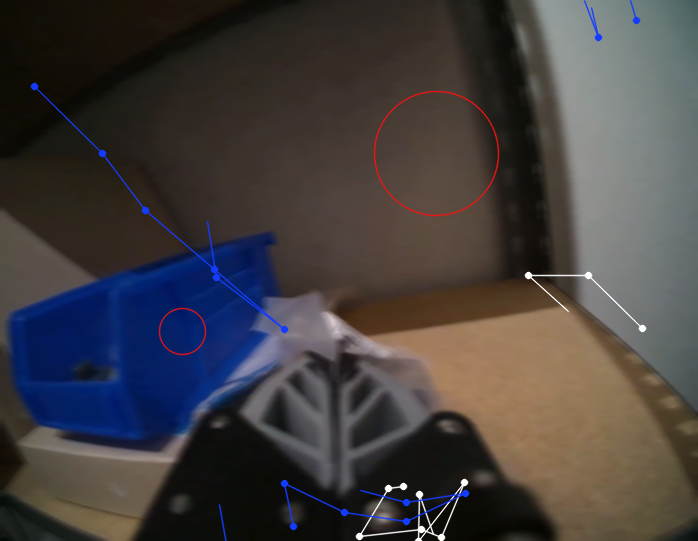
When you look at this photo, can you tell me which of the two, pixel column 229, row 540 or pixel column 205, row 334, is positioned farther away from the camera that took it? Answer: pixel column 205, row 334
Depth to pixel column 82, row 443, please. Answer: Looks like 15.0 cm.
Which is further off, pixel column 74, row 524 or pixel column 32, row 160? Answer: Pixel column 32, row 160 is farther.
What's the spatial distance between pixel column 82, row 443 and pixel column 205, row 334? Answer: Around 9.6 cm, point to point.
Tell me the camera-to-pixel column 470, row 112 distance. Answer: Depth: 33.6 cm.
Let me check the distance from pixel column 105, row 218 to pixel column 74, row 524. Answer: ~26.9 cm
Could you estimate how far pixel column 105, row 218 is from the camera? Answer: It's 29.2 cm away.
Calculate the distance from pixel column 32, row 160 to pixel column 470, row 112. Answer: roughly 43.9 cm
